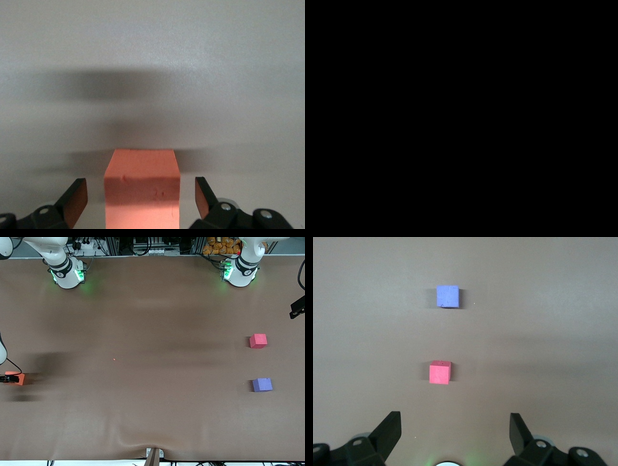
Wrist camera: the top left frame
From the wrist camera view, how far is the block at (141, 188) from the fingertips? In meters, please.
0.019 m
